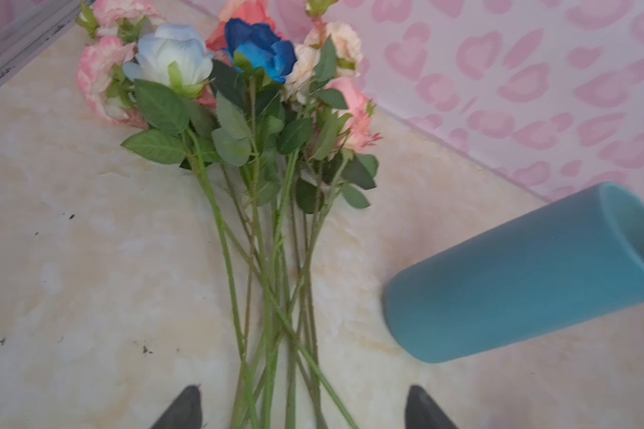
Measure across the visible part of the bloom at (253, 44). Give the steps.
Real size: about 7.3 cm
Endpoints: (225, 30), (294, 64)
Size in the image = sqrt((294 - 225)^2 + (64 - 30)^2) = 77 px
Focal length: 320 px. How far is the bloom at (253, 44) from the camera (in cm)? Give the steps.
Distance = focal length * real size / size in the image = 320 * 7.3 / 77 = 30.3 cm
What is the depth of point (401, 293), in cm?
33.3
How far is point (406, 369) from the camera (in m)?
0.340
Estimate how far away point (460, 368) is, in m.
0.365
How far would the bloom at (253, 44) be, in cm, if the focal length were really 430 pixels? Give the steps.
Distance = focal length * real size / size in the image = 430 * 7.3 / 77 = 40.8 cm
